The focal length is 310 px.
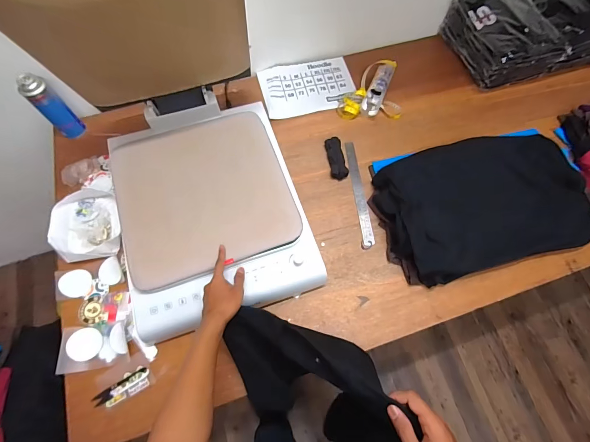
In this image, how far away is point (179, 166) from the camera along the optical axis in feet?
2.73

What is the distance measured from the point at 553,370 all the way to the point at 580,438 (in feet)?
0.92

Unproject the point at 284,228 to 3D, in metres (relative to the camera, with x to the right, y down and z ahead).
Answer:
(-0.022, 0.021, 0.745)

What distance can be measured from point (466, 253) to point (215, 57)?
0.78 metres

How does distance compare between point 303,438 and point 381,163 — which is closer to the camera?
point 381,163

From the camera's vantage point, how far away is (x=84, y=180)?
0.91 m

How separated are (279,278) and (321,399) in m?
0.85

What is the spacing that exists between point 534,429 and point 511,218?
1.15 meters

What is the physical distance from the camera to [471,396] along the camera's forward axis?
1.34 m

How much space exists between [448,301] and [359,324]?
0.23 metres

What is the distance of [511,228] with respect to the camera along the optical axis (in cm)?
78.6

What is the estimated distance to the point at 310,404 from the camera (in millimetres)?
1292

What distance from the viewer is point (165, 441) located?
375 millimetres

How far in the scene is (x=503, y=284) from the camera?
2.521 feet

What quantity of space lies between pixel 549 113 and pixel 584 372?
1.24 meters

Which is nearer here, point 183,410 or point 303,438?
point 183,410

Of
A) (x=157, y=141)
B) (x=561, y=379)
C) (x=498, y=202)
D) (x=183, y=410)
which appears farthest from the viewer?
(x=561, y=379)

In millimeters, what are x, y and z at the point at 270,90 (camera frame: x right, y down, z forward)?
(-75, -415, 1032)

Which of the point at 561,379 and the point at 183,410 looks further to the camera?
the point at 561,379

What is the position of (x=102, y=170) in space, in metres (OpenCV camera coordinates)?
(-0.546, -0.142, 0.933)

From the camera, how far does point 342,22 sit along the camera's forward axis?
1.19 meters

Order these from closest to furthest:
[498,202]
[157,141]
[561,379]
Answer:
[498,202]
[157,141]
[561,379]

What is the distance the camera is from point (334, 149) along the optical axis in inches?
35.71
